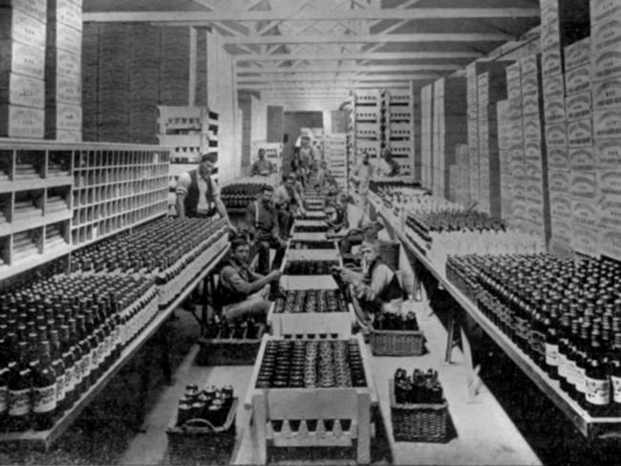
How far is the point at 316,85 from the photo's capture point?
22906 mm

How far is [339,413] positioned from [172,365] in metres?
2.90

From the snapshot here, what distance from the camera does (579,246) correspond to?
217 inches

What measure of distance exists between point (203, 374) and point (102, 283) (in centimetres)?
172

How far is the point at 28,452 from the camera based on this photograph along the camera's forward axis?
2.73 m

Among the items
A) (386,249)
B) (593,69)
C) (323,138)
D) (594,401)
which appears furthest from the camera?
(323,138)

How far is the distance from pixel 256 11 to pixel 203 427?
7673 mm

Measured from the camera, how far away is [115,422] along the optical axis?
4.68 meters

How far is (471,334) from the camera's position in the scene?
5926mm

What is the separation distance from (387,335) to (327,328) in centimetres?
125

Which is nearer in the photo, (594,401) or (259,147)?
(594,401)

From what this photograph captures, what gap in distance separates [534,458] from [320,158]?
88.8 feet

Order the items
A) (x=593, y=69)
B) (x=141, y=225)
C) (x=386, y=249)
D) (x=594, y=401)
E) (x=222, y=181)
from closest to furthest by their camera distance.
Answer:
1. (x=594, y=401)
2. (x=593, y=69)
3. (x=141, y=225)
4. (x=386, y=249)
5. (x=222, y=181)

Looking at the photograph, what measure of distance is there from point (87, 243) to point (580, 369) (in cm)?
451

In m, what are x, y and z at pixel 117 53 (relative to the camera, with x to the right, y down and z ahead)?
(-3.38, -3.13, 10.86)

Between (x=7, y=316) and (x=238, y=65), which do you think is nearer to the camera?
(x=7, y=316)

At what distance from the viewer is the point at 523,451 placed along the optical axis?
14.0ft

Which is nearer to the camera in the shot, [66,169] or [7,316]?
[7,316]

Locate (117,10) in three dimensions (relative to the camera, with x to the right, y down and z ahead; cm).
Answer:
(-391, -453, 1262)

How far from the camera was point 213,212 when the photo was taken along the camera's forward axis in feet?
31.2

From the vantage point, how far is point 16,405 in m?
2.73

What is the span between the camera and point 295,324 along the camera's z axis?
520cm

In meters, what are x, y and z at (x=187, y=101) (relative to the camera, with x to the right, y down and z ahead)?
(-2.15, -2.30, 10.89)
